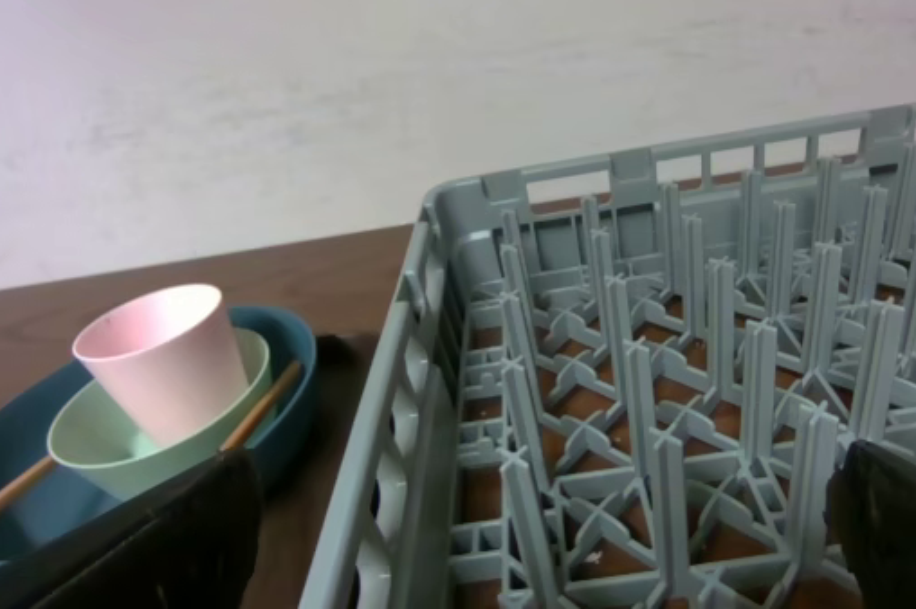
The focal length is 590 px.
1. Should the camera pan left to bring the small pink cup near [155, 348] to the centre of the shot?
yes
2. Counting the small pink cup near [155, 348] and the chopstick near [8, 494], how many lie further right in the image than the chopstick near [8, 494]: one or none?
one
3. If the left half of the photo were blacked out, could you still see the chopstick near [8, 494]?
no
4. Sorting by position in the frame with the highest in the image listed first, which of the chopstick near [8, 494] or the small pink cup near [155, 348] comes first?
the small pink cup
5. Splitting the photo down the middle, which half would be wrong to throw away if the part of the grey rack near [877, 276] is needed, right or left?
right
